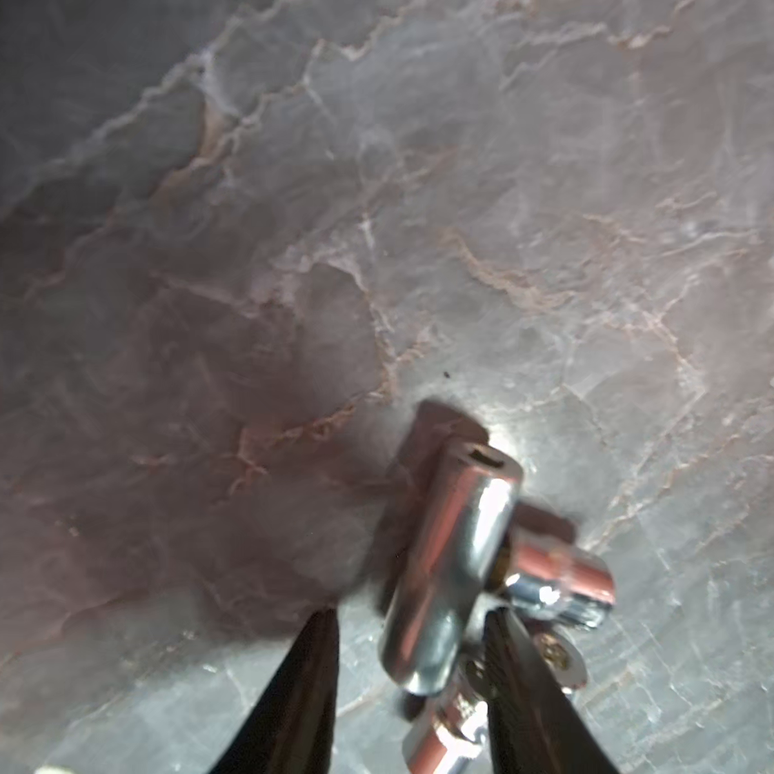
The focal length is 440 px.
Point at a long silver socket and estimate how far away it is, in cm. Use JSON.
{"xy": [478, 479], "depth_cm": 8.3}
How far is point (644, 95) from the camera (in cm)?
8.4
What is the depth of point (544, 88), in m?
0.08
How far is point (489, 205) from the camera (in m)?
0.08
